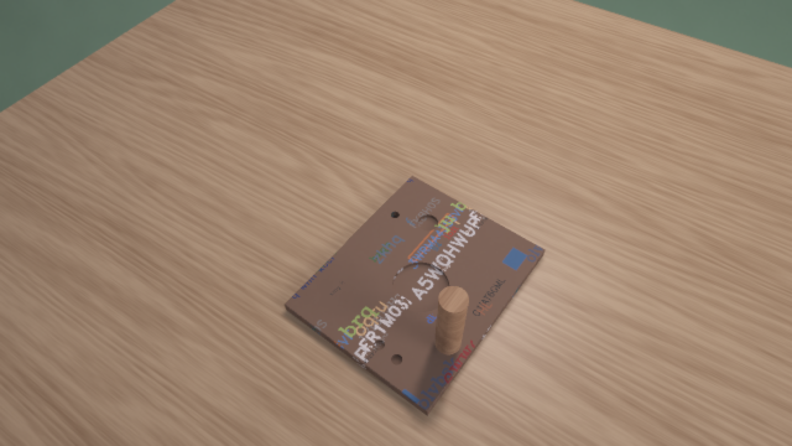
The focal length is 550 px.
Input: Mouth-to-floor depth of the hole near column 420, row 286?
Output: 3 millimeters
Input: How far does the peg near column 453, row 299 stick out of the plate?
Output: 60 millimeters
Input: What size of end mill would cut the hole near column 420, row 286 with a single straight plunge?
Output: 42 millimeters
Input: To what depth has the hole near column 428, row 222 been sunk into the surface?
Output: 3 millimeters
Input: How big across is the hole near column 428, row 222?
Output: 16 millimeters
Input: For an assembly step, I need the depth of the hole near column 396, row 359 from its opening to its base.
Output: 4 millimeters
